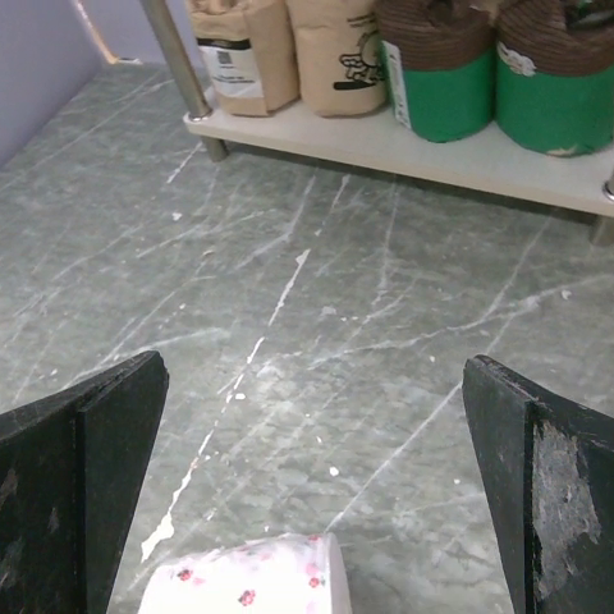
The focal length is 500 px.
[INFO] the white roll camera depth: 291 mm
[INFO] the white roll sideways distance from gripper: 23 mm left
